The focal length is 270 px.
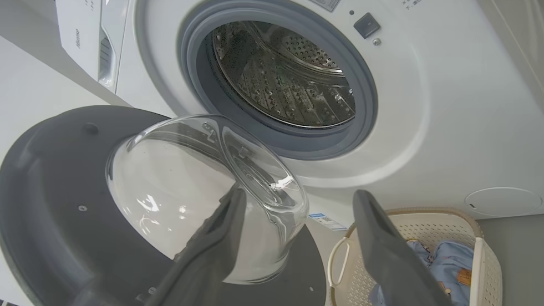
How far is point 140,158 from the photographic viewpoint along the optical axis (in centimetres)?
30.2

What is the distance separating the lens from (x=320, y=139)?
22.04 inches

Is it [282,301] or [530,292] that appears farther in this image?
[530,292]

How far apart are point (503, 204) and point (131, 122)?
600mm

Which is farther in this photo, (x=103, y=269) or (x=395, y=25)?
(x=395, y=25)

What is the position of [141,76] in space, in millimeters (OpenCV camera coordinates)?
(-244, -143, 541)

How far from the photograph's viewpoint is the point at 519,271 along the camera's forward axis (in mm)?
410

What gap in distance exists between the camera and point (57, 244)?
0.24 metres

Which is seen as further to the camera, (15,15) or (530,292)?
(15,15)

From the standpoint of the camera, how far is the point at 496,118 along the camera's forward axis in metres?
0.31

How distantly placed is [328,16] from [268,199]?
0.23 meters

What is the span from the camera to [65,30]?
53.5 centimetres

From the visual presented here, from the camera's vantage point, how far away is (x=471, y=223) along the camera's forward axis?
39.3 cm

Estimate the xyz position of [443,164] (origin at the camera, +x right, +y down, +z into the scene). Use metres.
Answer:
(0.266, 0.017, 0.403)

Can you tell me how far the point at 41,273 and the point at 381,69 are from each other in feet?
1.32

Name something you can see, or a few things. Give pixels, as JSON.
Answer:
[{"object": "clear glass bowl", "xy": [175, 192]}]

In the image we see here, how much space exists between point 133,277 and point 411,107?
0.38 m

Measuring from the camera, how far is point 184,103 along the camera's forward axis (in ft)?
1.89
